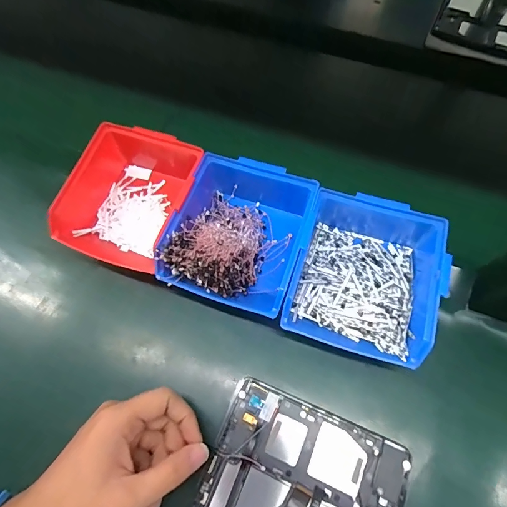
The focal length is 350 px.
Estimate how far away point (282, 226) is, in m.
0.32
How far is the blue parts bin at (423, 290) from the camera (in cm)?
33.1
